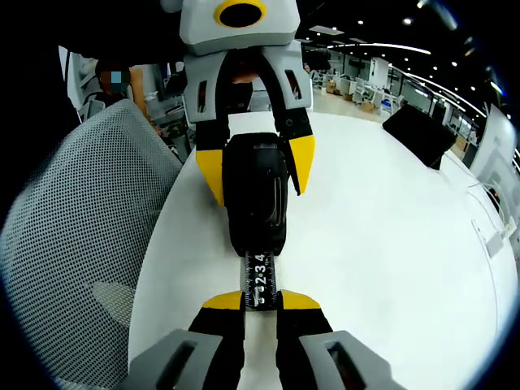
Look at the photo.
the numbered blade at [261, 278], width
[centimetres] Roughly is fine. Best guess: 2 cm.
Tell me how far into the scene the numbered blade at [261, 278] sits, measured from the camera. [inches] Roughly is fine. The camera is 5 in from the numbered blade at [261, 278].
